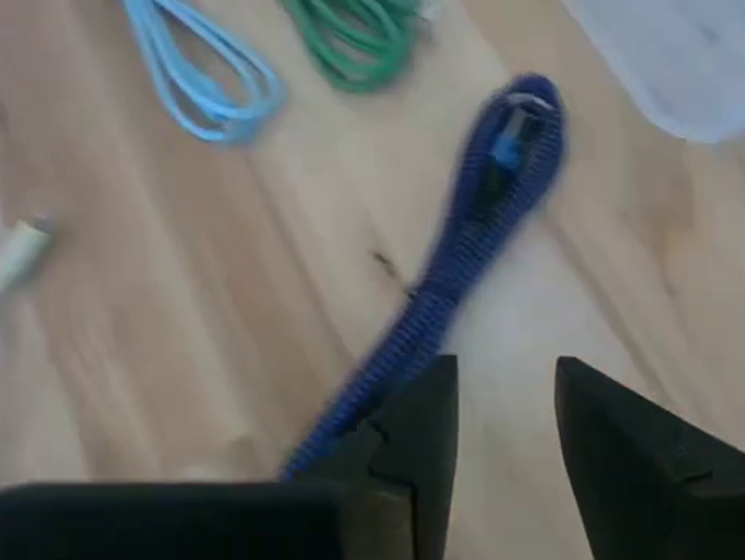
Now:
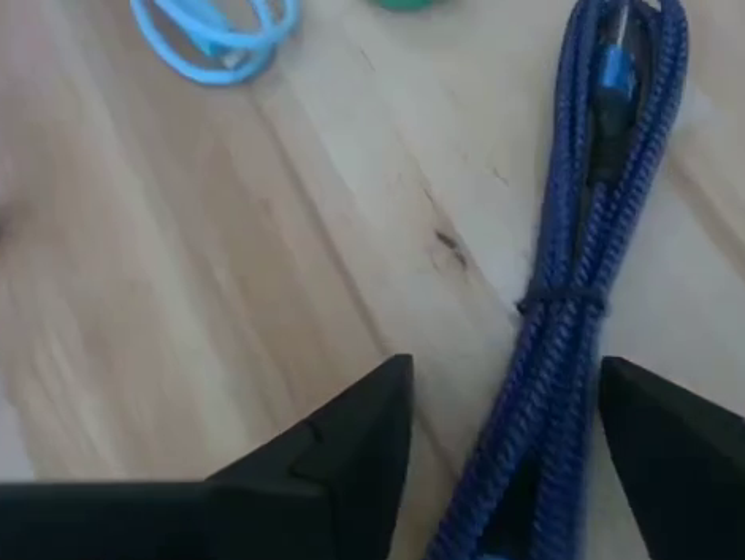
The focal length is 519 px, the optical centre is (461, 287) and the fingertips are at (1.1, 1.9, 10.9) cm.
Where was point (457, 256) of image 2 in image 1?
[387, 269]
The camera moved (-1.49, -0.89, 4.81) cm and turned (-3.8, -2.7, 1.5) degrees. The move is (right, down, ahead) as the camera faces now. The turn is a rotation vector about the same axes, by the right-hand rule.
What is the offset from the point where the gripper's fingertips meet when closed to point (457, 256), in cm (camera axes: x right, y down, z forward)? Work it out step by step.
Same point in image 1: (387, 269)
Lens distortion: small
Corrected for the turn = (387, 269) rotated by (3.8, 2.7, -1.5) degrees = (411, 236)
Disparity in x = 411 - 457 = -46 px
Pixels from centre = 411 - 461 = -50 px
Depth = (focal length · move right - pixels from centre · move ahead) / disparity = (519 · (-1.49) - (-50) · 4.81) / (-46) = (-773.31 - (-240.5)) / (-46) = -532.81 / (-46) = 11.6 cm
Right of the camera = (x - centre x) · depth / focal length = (457 - 461) · 11.6 / 519 = -0.1 cm
Down from the camera = (y - centre y) · depth / focal length = (256 - 287) · 11.6 / 519 = -0.7 cm
From the fingertips = (right, down, depth) - fingertips = (-0.1, -0.7, 11.6) - (1.1, 1.9, 10.9) = (-1.2, -2.6, 0.7) cm
Would closing now pinch that exact spot? no
